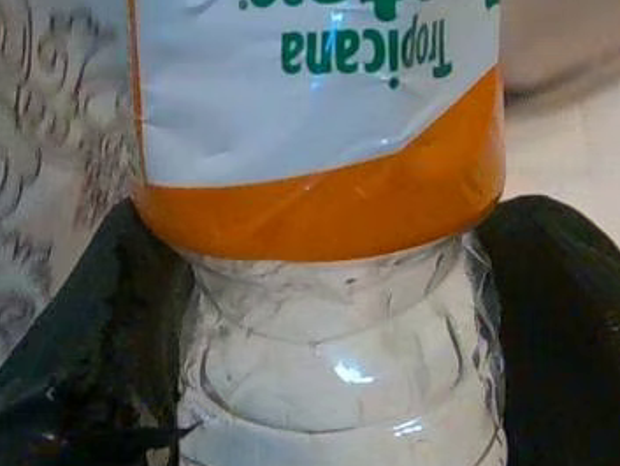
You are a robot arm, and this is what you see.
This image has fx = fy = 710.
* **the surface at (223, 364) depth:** 7.7 cm.
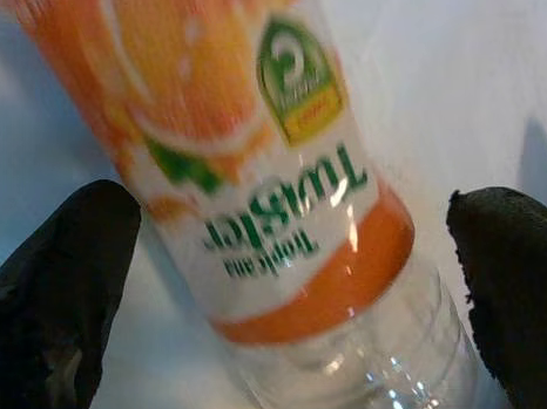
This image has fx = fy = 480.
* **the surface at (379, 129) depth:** 16.1 cm.
